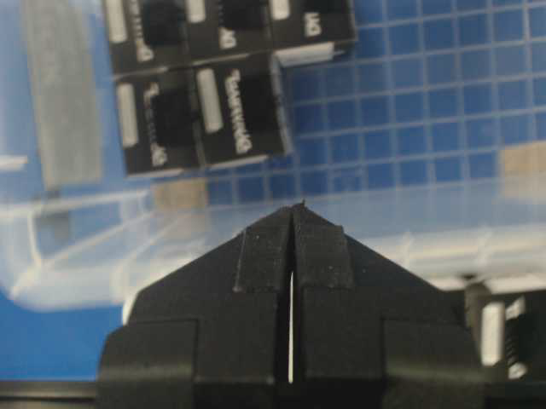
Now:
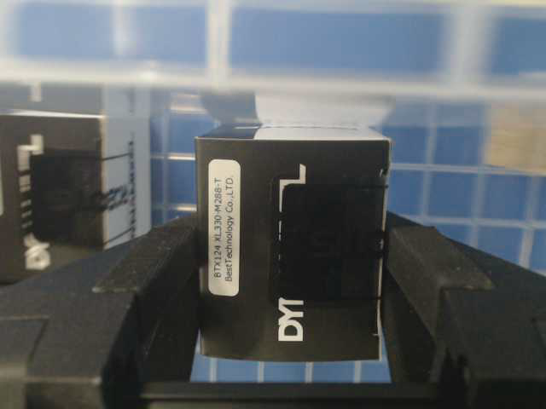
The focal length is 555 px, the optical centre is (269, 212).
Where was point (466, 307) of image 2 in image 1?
on the gripper
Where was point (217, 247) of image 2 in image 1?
out of view
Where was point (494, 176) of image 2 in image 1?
out of view
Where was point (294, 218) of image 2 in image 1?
out of view
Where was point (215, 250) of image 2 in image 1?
out of view
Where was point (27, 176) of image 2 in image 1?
out of view
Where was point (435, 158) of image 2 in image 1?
out of view
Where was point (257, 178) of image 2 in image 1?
out of view
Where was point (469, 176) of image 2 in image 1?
out of view
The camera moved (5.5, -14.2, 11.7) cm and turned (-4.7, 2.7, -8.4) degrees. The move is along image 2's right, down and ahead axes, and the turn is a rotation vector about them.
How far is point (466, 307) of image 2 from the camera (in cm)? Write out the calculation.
In image 1: it moves with the camera, so can't triangulate
Depth ≈ 8.5 cm
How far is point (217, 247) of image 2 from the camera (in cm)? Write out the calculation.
In image 1: out of view, so can't triangulate
Depth ≈ 13.4 cm
